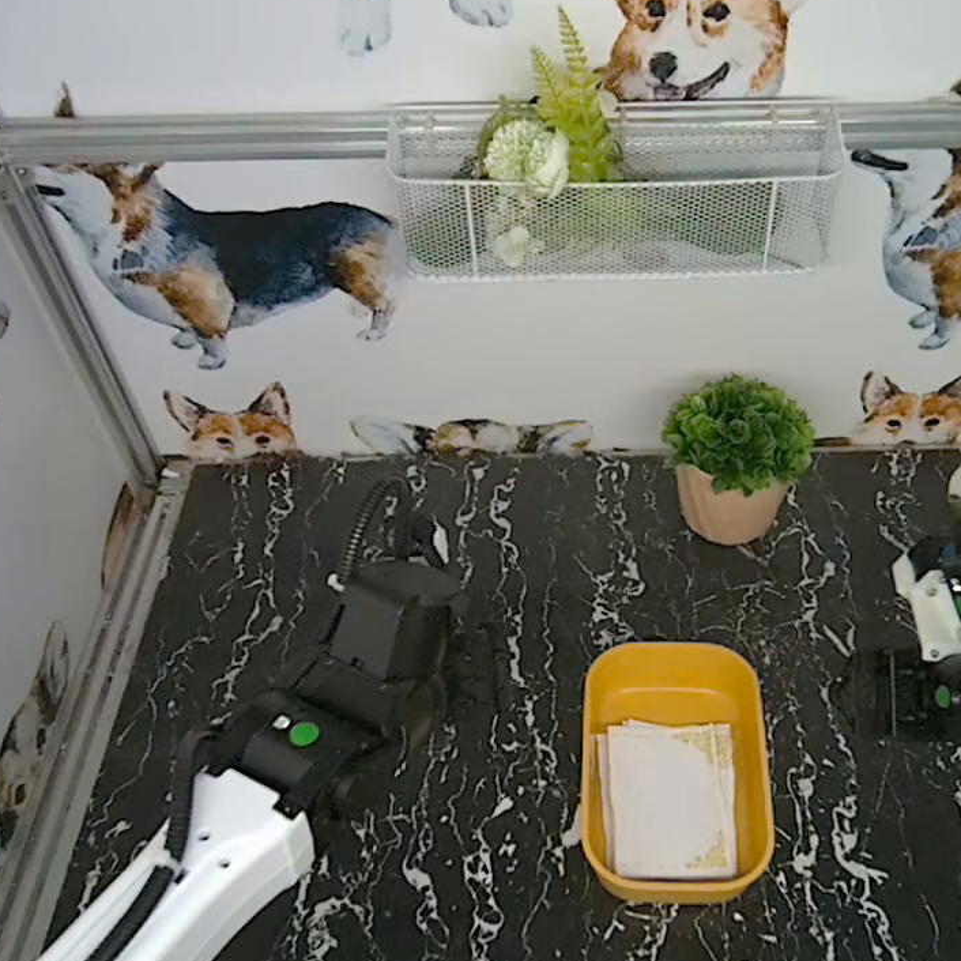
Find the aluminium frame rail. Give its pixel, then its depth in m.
(30, 127), 0.937 m
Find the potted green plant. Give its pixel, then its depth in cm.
(734, 443), 101.2 cm
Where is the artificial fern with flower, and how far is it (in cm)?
(569, 129), 83.0 cm
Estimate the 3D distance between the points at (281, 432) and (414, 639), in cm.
73.8
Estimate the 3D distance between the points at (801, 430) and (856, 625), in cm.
21.6
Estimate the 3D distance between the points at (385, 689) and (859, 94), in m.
0.727
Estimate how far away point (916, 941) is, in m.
0.868
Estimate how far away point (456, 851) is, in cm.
92.3
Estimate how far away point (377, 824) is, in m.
0.943
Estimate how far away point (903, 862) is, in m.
0.913
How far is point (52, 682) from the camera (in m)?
1.055
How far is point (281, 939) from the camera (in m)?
0.876
